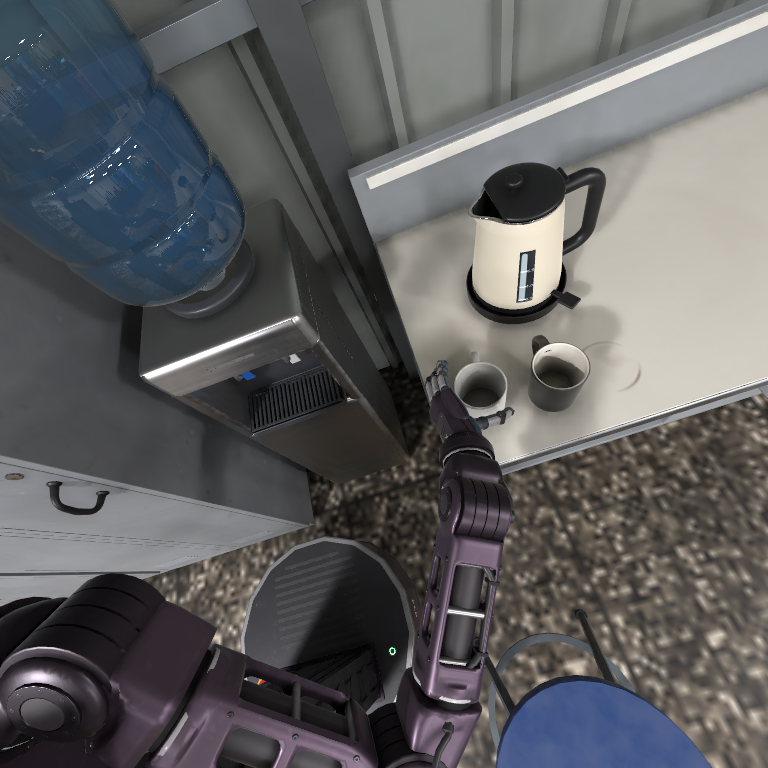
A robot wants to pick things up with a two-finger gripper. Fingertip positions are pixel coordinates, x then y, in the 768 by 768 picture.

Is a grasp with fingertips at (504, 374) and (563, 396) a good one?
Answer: No

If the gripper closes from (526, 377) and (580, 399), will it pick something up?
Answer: Yes

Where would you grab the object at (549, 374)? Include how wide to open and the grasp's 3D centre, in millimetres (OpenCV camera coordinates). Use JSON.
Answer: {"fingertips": [[524, 379], [582, 396]], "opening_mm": 90, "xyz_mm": [275, 6, 624]}

